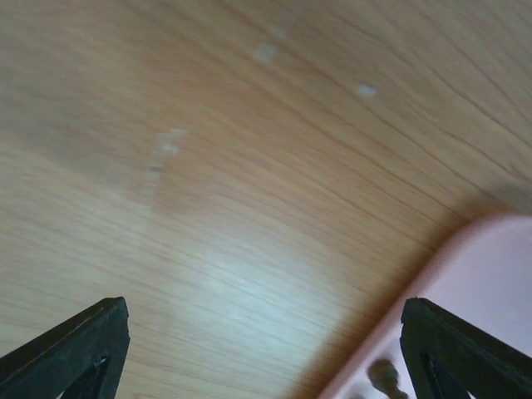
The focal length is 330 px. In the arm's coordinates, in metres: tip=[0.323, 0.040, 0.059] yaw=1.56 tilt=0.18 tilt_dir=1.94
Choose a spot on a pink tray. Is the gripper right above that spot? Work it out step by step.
Pink tray: at (477, 278)
Spot straight below the gripper: (246, 244)
Gap right in the picture ≈ 0.115 m
Gap up in the picture ≈ -0.028 m
Picture right, in the arm's axes = (cos(yaw), sin(yaw)) = (cos(1.56), sin(1.56)) = (0.011, 1.000)
Picture up, in the arm's axes = (-sin(yaw), cos(yaw)) = (-1.000, 0.011)
Move = gap right * picture right + gap up * picture up = 0.115 * (0.011, 1.000) + (-0.028) * (-1.000, 0.011) = (0.029, 0.115) m
Target = tip + move = (0.323, 0.040) + (0.029, 0.115) = (0.352, 0.155) m
Length of the move = sqrt(0.029^2 + 0.115^2) = 0.119 m
Lined up (within 0.02 m)? 0.119 >= 0.02, so no
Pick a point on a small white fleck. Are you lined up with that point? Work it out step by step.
Small white fleck: at (366, 91)
Spot straight below the gripper: (246, 244)
Gap right in the picture ≈ 0.046 m
Gap up in the picture ≈ 0.062 m
Picture right, in the arm's axes = (cos(yaw), sin(yaw)) = (cos(1.56), sin(1.56)) = (0.011, 1.000)
Picture up, in the arm's axes = (-sin(yaw), cos(yaw)) = (-1.000, 0.011)
Move = gap right * picture right + gap up * picture up = 0.046 * (0.011, 1.000) + 0.062 * (-1.000, 0.011) = (-0.061, 0.047) m
Target = tip + move = (0.323, 0.040) + (-0.061, 0.047) = (0.262, 0.087) m
Length of the move = sqrt((-0.061)^2 + 0.047^2) = 0.077 m
Lined up (within 0.02 m)? 0.077 >= 0.02, so no
